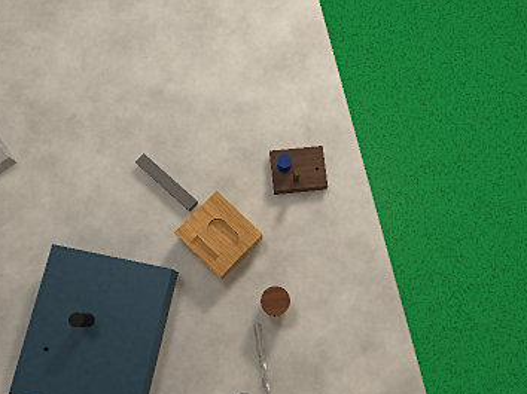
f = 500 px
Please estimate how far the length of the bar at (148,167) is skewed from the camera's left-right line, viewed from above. Approximately 42°
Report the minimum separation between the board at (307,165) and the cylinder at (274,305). Approximately 0.112 metres
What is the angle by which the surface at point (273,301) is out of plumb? Approximately 90°
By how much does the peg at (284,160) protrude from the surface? Approximately 0.019 metres
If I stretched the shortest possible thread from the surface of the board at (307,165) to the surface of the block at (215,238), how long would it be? Approximately 0.047 metres
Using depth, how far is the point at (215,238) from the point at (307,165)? Approximately 0.138 metres
